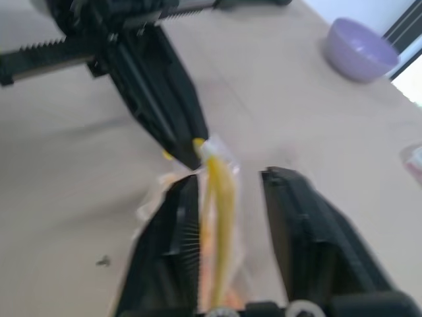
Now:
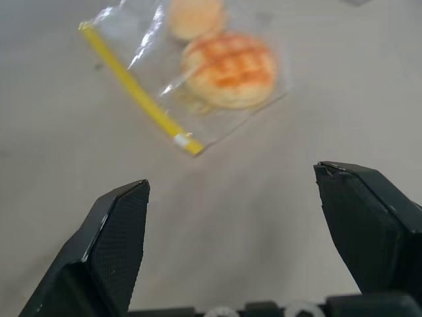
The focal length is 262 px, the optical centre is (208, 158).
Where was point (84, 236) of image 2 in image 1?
on the gripper
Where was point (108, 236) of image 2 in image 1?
on the gripper
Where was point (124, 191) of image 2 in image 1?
on the gripper
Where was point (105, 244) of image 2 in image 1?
on the gripper
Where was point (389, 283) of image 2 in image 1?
on the gripper
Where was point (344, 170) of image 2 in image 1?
on the gripper
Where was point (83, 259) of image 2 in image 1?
on the gripper
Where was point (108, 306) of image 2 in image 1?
on the gripper
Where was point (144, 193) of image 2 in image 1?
on the gripper
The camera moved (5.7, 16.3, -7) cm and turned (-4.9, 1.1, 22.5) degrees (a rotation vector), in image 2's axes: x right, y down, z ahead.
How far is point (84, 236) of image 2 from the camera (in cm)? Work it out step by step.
Match in image 1: it moves with the camera, so can't triangulate
Depth ≈ 6.3 cm
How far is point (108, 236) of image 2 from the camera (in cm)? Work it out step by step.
Match in image 1: it moves with the camera, so can't triangulate
Depth ≈ 6.7 cm
